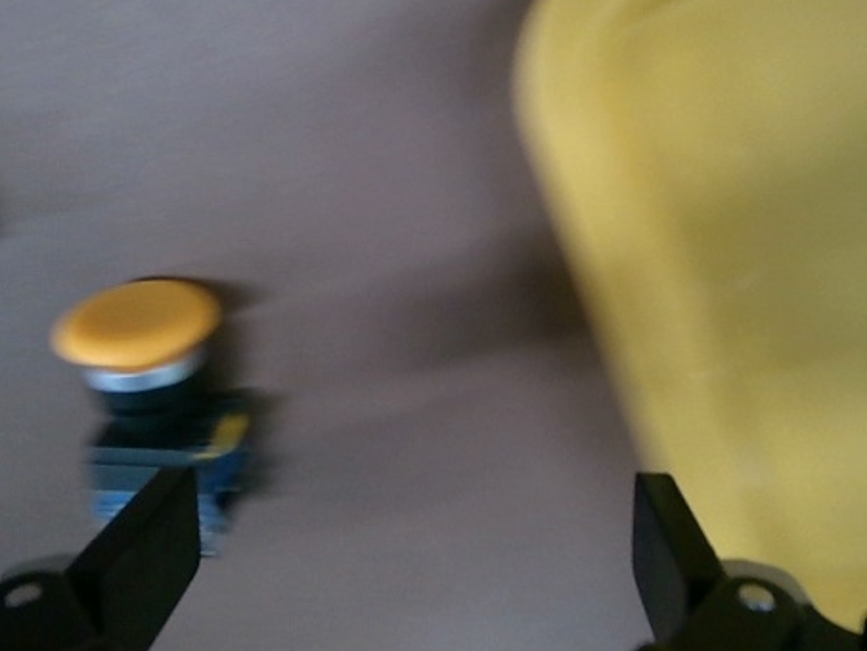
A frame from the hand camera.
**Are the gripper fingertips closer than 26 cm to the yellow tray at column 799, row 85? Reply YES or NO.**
YES

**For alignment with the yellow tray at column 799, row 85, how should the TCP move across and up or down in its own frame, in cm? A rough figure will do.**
right by 10 cm, up by 9 cm

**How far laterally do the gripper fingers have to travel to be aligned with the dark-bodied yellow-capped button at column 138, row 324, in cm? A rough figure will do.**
left by 8 cm

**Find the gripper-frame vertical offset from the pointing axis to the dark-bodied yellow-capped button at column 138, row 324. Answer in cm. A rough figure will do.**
up by 3 cm

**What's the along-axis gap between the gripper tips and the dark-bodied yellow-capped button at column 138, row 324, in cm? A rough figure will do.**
4 cm

